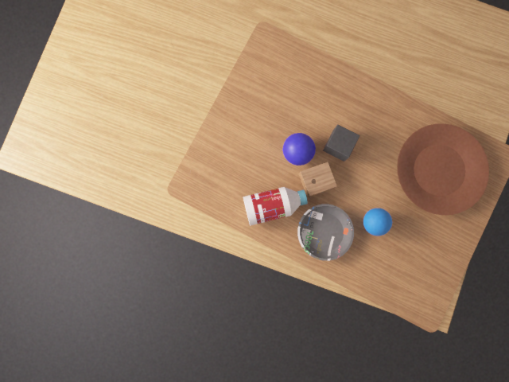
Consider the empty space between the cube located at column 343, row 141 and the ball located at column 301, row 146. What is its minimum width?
0.02 metres
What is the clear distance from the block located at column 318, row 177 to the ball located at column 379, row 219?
0.08 metres
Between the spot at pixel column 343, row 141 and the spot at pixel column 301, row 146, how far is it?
0.09 metres
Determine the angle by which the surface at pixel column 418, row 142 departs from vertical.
66°
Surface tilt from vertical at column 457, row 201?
66°
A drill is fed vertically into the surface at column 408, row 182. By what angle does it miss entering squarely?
24°
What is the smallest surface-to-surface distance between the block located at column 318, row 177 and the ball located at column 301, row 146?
0.01 metres
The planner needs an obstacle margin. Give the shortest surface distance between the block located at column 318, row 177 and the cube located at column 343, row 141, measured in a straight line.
0.02 metres
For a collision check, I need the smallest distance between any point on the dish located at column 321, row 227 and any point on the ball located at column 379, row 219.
0.02 metres
